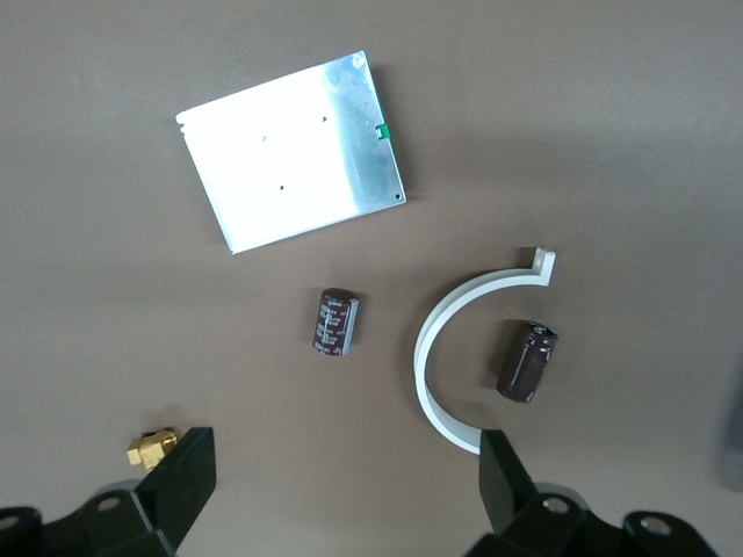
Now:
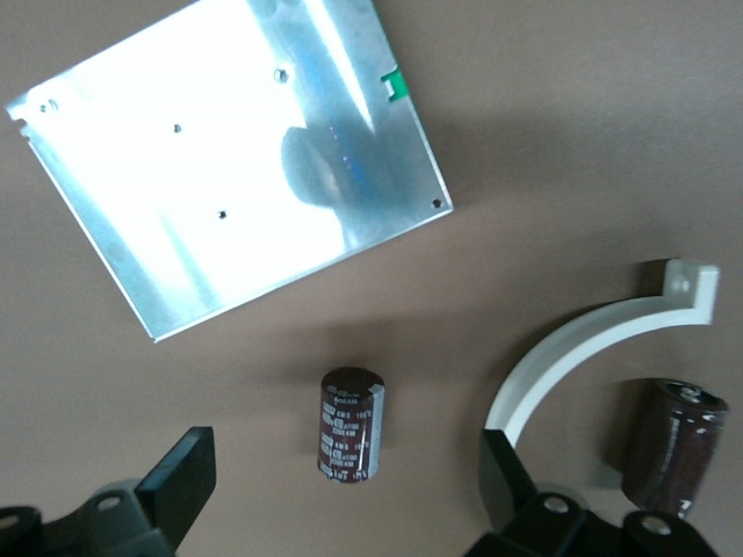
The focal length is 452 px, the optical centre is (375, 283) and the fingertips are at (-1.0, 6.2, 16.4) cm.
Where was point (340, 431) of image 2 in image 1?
[329, 321]
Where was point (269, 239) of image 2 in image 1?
[305, 204]
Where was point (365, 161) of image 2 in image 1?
[362, 169]
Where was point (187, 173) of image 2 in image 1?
[265, 163]
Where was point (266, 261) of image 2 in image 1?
[301, 216]
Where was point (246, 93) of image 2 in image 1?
[304, 126]
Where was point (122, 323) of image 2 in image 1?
[216, 242]
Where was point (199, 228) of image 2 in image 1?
[267, 193]
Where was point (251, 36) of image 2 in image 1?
[311, 97]
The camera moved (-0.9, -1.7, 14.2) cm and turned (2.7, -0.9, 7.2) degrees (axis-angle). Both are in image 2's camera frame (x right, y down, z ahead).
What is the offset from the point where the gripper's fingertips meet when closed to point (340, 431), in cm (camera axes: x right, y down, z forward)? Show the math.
Match in image 1: (329, 321)
Lens distortion: small
Without the rotation = (329, 321) rotated by (-2.7, 0.9, -7.2) degrees = (342, 347)
Parallax in y = 347 - 431 = -84 px
Pixels from centre = 347 - 283 = 64 px
Depth = (focal length · move down - pixels from centre · move ahead) / parallax = (452 · (-1.7) - 64 · 14.2) / (-84) = (-768.4 - 908.8) / (-84) = -1677.2 / (-84) = 20.0 cm
Right of the camera = (x - centre x) · depth / focal length = (340 - 375) · 20.0 / 452 = -1.5 cm
Down from the camera = (y - centre y) · depth / focal length = (431 - 283) · 20.0 / 452 = 6.5 cm
Offset = (right, down, depth) - fingertips = (-1.5, 6.5, 20.0) - (-1.0, 6.2, 16.4) = (-0.5, 0.3, 3.6) cm
Between the fingers? no
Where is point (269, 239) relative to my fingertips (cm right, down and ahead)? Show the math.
Match in image 1: (305, 204)
Lens distortion: small
Without the rotation = (305, 204) rotated by (-2.7, 0.9, -7.2) degrees = (305, 235)
Parallax in x = 305 - 269 = 36 px
Pixels from centre = 305 - 375 = -70 px
Depth = (focal length · move right - pixels from centre · move ahead) / parallax = (452 · (-0.9) - (-70) · 14.2) / 36 = (-406.8 - (-994)) / 36 = 587.2 / 36 = 16.3 cm
Right of the camera = (x - centre x) · depth / focal length = (269 - 375) · 16.3 / 452 = -3.8 cm
Down from the camera = (y - centre y) · depth / focal length = (239 - 283) · 16.3 / 452 = -1.6 cm
Offset = (right, down, depth) - fingertips = (-3.8, -1.6, 16.3) - (-1.0, 6.2, 16.4) = (-2.8, -7.8, -0.1) cm
Between the fingers? no
